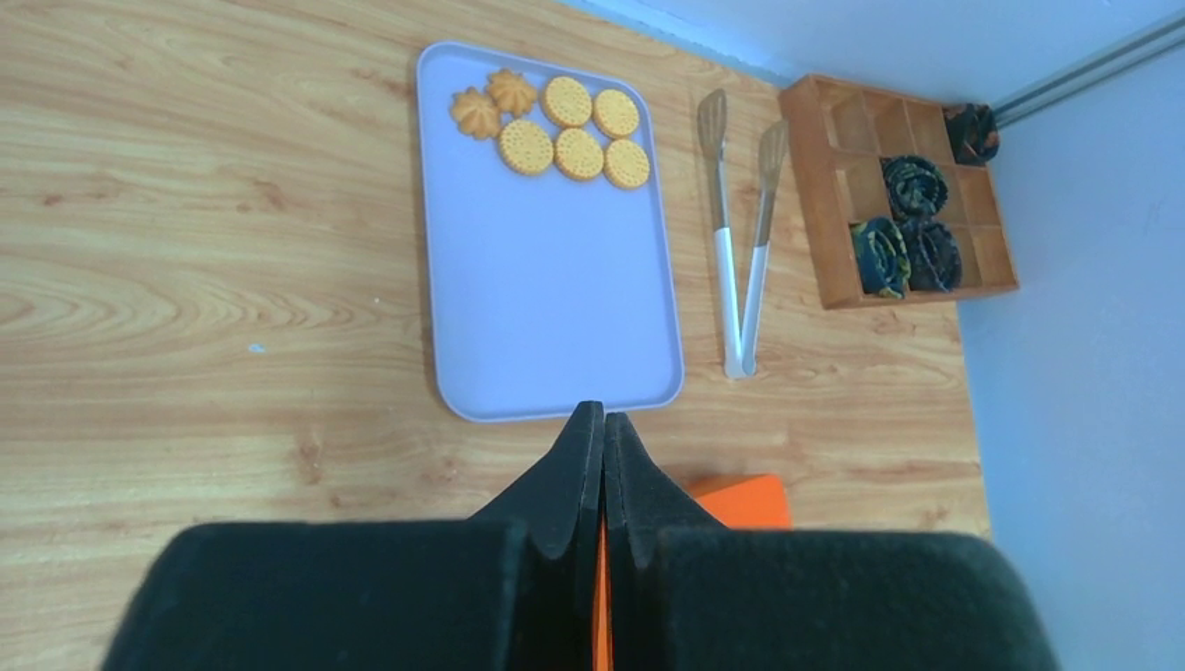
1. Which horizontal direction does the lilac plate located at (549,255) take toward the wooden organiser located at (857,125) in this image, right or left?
right
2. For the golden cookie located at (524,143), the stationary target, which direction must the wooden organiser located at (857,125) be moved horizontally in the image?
left
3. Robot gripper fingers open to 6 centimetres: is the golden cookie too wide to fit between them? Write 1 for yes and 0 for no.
0
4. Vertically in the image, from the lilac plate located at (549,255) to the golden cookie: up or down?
up
